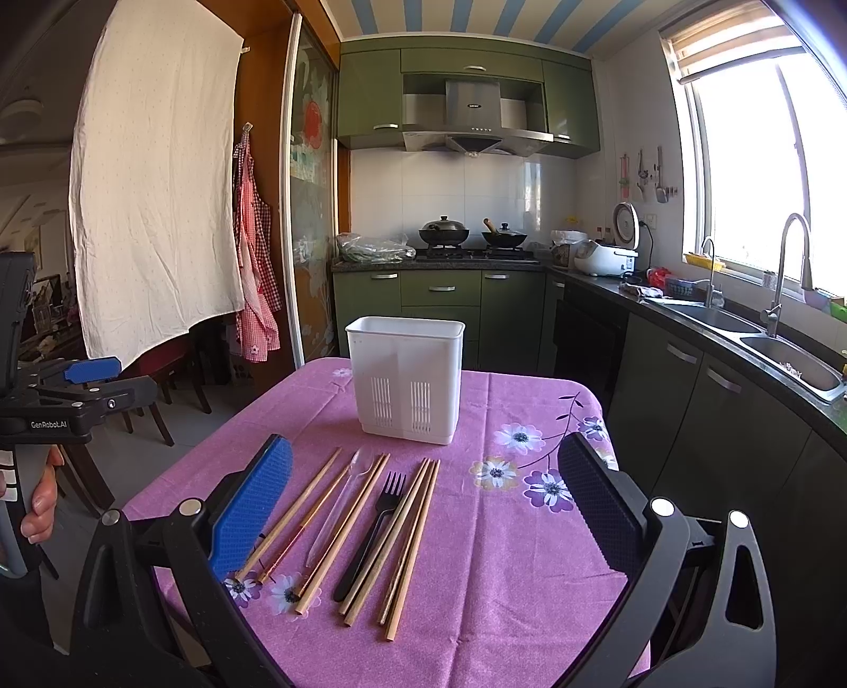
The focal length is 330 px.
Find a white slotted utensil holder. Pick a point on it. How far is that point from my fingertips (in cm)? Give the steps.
Where the fingertips would meet: pixel (423, 439), depth: about 12.9 cm
White slotted utensil holder: pixel (406, 379), depth: about 40.4 cm
Ahead = object depth - fingertip depth = 40.4 - 12.9 = 27.5 cm
Right of the fingertips: about -1.9 cm
Down from the fingertips: about 0.1 cm
Total distance = sqrt(ahead^2 + right^2 + down^2) = sqrt(27.5^2 + (-1.9)^2 + 0.1^2) = 27.6 cm
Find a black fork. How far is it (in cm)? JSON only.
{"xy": [370, 535], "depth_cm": 28.7}
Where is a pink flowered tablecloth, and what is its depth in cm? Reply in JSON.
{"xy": [507, 529], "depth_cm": 29.3}
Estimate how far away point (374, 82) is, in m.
1.55
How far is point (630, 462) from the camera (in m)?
0.96
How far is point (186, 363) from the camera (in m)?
1.60
